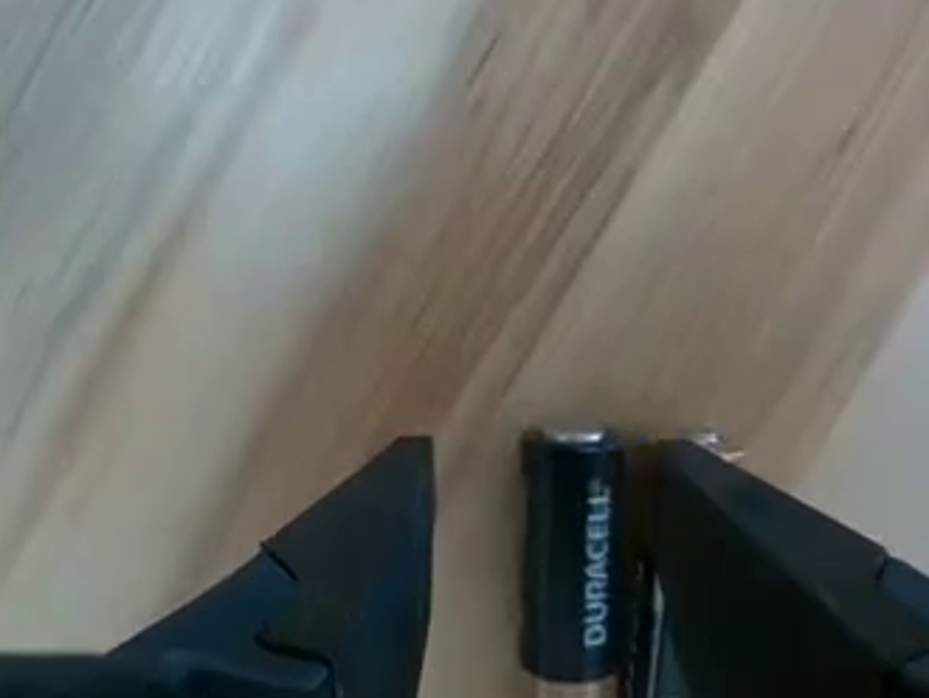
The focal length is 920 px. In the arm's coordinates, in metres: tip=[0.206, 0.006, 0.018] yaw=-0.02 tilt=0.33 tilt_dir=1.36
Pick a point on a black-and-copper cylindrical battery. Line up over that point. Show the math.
Black-and-copper cylindrical battery: at (572, 645)
Spot straight below the gripper: (534, 470)
Gap right in the image ≈ 0.005 m
Gap up in the image ≈ -0.024 m
Image right, in the arm's axes = (cos(yaw), sin(yaw)) = (cos(-0.02), sin(-0.02)) = (1.000, -0.020)
Image up, in the arm's axes = (-sin(yaw), cos(yaw)) = (0.020, 1.000)
Move = gap right × image right + gap up × image up = 0.005 × (1.000, -0.020) + (-0.024) × (0.020, 1.000) = (0.005, -0.024) m
New position = tip + move = (0.206, 0.006) + (0.005, -0.024) = (0.211, -0.018) m
Length of the move = √(0.005² + (-0.024)²) = 0.025 m
Lined up before moving (within 0.02 m)? 0.025 ≥ 0.02, so no
